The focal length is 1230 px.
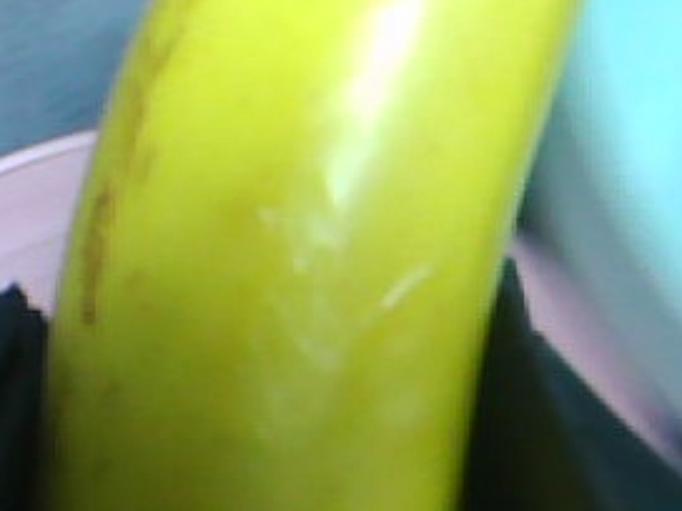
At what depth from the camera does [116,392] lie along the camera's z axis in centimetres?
9.7

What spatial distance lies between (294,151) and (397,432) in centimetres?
2.3

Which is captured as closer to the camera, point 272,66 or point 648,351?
point 272,66

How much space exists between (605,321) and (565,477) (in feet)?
0.512

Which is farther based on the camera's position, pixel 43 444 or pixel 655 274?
pixel 655 274

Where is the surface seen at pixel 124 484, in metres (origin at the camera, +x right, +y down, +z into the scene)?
(-0.017, 0.018, 0.097)

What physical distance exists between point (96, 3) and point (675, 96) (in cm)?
14.5

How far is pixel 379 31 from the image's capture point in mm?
95

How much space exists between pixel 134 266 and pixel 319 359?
16mm

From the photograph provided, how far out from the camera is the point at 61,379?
10.3 centimetres

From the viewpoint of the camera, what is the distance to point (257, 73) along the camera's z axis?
3.70 inches

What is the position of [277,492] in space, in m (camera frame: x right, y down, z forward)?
(-0.005, 0.018, 0.095)

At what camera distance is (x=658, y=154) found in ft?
0.982

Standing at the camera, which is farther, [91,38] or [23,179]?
[91,38]

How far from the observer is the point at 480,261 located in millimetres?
103

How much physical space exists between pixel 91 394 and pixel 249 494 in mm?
15

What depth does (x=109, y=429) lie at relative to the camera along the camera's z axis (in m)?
0.098

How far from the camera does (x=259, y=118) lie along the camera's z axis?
3.68 inches

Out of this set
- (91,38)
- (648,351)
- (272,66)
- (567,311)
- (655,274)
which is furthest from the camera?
(91,38)

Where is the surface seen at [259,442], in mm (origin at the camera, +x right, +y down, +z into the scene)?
(-6, 14, 94)

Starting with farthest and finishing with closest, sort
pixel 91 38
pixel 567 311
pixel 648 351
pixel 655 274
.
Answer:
pixel 91 38 → pixel 567 311 → pixel 648 351 → pixel 655 274

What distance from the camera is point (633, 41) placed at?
303mm
